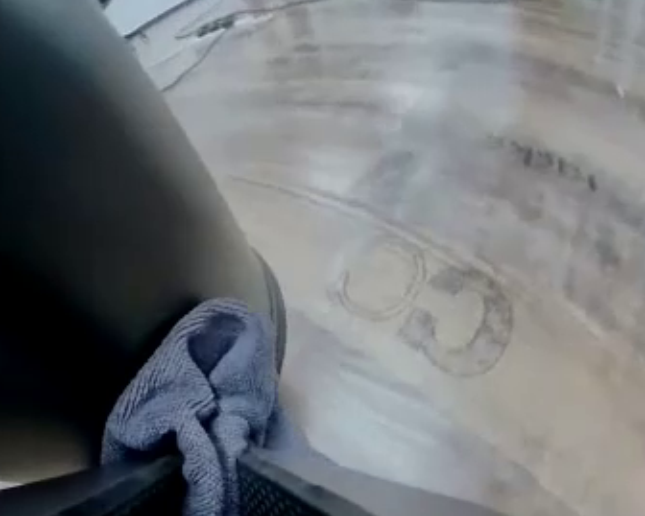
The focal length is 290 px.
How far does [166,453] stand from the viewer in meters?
0.073

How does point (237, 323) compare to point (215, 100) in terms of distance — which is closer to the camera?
point (237, 323)

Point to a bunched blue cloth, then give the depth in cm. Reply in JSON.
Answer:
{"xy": [214, 378], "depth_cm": 9.4}

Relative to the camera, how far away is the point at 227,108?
1.339ft

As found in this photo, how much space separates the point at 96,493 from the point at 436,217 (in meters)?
0.238

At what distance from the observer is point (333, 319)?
18.4 cm

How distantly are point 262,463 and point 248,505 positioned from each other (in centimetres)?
1.6

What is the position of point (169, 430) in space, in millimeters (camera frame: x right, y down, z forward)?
(-47, 57, 75)

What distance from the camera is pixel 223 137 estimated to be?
0.356 m

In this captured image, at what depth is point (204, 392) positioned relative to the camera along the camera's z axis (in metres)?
0.088

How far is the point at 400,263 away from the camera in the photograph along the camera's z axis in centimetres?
20.1

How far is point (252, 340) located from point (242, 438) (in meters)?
0.037

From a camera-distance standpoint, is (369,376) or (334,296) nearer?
(369,376)

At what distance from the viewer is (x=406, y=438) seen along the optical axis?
0.139 metres

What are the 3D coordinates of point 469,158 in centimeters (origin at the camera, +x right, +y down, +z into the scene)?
(12.5, -8.3, 25.1)

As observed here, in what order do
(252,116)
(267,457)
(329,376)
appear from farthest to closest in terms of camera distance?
1. (252,116)
2. (329,376)
3. (267,457)

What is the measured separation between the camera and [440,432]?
13.9 centimetres

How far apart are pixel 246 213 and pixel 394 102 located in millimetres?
205
